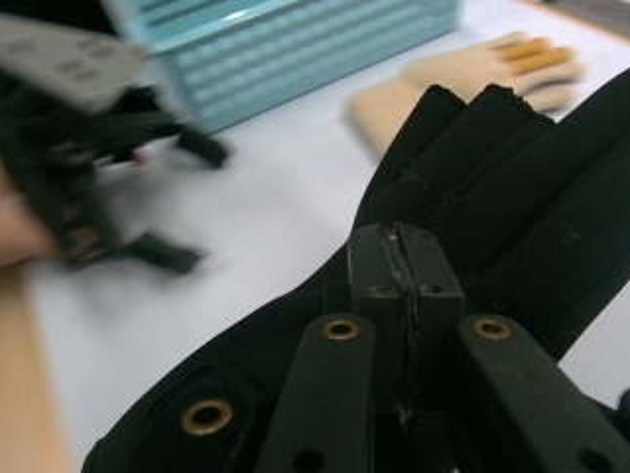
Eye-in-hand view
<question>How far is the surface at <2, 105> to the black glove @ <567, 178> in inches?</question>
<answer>The estimated distance from the black glove @ <567, 178> to the surface at <2, 105> is 9.6 inches.</answer>
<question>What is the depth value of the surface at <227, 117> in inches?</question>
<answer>As far as I can tell, the surface at <227, 117> is 14.0 inches from the camera.</answer>
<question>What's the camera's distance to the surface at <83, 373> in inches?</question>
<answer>The range from the camera to the surface at <83, 373> is 10.0 inches.</answer>
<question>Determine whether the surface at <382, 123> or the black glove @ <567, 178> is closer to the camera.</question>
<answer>From the camera's viewpoint, the closer of the surface at <382, 123> and the black glove @ <567, 178> is the black glove @ <567, 178>.</answer>
